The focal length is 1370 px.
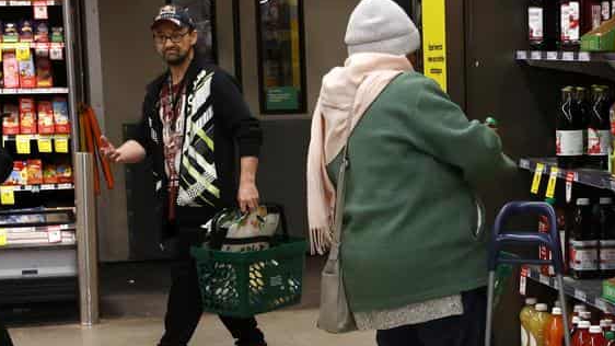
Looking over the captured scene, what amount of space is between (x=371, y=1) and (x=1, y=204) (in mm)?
5242

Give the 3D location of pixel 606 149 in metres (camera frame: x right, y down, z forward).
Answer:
(1.11, -0.09, 5.03)

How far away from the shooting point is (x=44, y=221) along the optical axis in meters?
9.00

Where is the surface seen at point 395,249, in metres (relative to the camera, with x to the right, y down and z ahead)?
(0.28, 0.25, 4.43)

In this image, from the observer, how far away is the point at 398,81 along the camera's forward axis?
4.47 m

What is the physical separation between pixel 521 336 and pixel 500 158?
4.37 feet

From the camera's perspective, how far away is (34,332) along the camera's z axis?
861 centimetres

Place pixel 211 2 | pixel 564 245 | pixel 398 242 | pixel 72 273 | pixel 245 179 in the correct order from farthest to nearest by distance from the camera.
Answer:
pixel 211 2, pixel 72 273, pixel 245 179, pixel 564 245, pixel 398 242

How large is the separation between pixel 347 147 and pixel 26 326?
4774 millimetres

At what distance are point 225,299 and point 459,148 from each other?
8.81 feet

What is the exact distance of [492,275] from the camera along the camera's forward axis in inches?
175

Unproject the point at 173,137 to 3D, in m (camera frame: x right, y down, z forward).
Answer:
(-0.66, -0.17, 6.98)

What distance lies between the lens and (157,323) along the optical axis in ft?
28.8

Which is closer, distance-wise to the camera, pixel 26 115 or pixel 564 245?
pixel 564 245

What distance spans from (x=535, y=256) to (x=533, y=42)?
2.81 ft

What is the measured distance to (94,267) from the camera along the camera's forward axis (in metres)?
8.90

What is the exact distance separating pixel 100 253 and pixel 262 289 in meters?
5.07

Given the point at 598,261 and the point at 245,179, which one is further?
the point at 245,179

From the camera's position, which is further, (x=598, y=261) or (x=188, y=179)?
(x=188, y=179)

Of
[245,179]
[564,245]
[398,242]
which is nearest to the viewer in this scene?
[398,242]

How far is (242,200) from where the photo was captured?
22.3 feet

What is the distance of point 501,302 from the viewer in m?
5.53

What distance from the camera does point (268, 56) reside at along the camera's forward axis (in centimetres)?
1191
